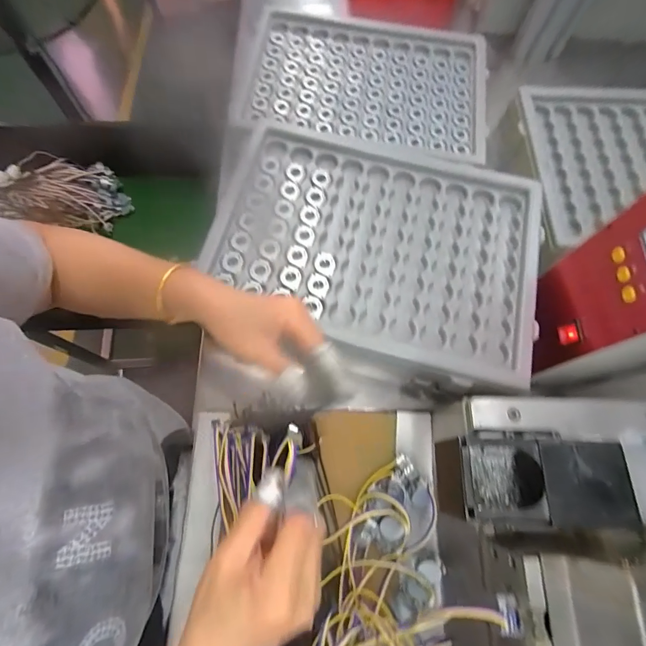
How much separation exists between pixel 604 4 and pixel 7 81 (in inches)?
71.68

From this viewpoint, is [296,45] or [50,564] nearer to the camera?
[50,564]

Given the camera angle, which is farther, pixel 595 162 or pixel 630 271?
pixel 595 162

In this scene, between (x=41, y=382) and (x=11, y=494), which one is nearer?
(x=11, y=494)

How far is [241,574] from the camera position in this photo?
20.9 centimetres

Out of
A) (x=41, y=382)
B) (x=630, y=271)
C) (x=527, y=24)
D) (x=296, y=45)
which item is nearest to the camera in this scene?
(x=41, y=382)

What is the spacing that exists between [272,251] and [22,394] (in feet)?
0.956

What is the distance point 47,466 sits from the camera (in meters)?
0.199

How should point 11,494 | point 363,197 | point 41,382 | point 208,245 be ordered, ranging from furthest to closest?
point 363,197, point 208,245, point 41,382, point 11,494

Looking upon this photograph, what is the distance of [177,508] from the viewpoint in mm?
385

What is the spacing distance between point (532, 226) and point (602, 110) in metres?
0.312

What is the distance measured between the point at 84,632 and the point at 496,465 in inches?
11.46

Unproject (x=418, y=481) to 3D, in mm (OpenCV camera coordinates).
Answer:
(102, 169, 386)

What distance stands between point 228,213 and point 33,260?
8.85 inches

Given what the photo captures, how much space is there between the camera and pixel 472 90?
0.620 meters

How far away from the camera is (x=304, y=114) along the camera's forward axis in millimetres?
581

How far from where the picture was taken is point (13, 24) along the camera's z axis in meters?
0.799

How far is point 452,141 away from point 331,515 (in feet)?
1.853

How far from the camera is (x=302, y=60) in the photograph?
0.617 metres

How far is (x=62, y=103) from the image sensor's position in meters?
0.991

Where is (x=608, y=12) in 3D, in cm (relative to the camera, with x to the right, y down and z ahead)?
(55.8, -60.9, 71.1)

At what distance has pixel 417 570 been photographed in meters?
0.355

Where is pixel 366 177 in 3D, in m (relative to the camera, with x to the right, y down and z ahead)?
(0.059, -0.197, 0.492)
